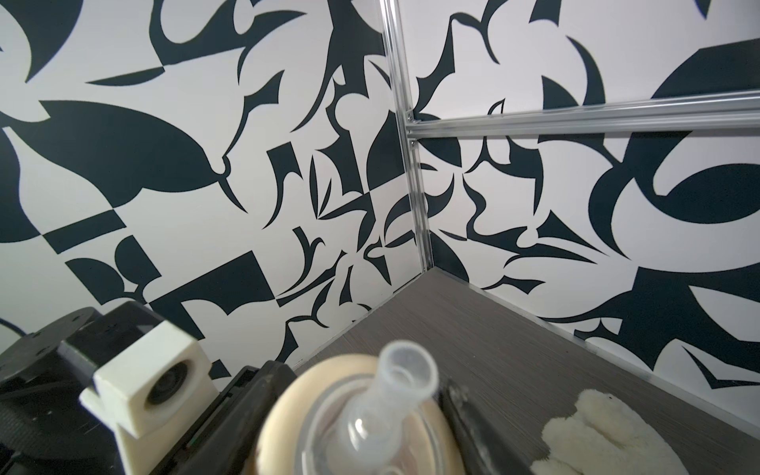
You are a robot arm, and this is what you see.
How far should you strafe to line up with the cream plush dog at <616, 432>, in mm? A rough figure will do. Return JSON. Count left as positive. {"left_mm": -295}
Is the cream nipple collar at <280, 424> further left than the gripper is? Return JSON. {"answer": true}
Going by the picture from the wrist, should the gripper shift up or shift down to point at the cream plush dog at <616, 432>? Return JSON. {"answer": "down"}
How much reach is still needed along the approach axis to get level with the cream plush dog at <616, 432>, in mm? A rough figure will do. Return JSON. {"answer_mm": 126}
